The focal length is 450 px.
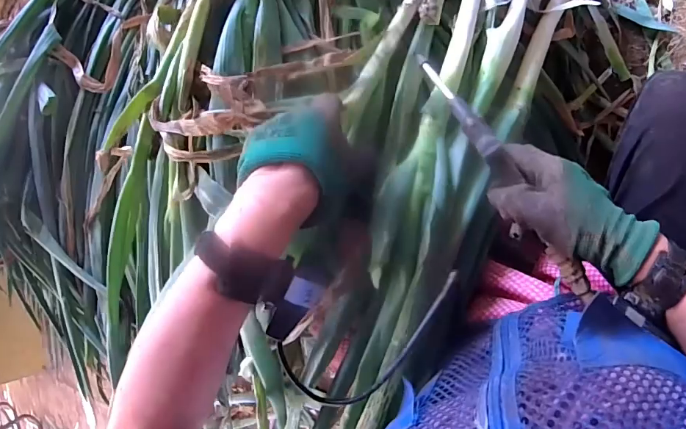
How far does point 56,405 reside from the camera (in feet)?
5.948

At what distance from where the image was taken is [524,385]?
238 millimetres

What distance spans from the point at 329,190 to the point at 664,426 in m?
0.378

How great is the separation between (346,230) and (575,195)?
237 millimetres

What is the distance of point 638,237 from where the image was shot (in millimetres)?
300

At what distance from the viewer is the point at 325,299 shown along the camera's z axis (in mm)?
443

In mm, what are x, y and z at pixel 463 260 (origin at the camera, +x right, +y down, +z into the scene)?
(121, 46, 443)

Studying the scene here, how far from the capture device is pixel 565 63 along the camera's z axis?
2.483 feet

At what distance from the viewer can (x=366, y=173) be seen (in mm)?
487

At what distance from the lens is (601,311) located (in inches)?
10.70

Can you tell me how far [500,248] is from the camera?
1.677ft

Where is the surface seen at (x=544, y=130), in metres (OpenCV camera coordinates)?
(0.277, -0.125, 0.582)

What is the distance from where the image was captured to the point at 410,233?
0.431 m

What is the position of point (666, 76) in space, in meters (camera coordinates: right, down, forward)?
(0.323, -0.155, 0.363)

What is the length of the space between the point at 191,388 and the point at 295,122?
21.6 cm

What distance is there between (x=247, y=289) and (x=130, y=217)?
0.281m

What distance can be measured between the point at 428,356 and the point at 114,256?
383 mm
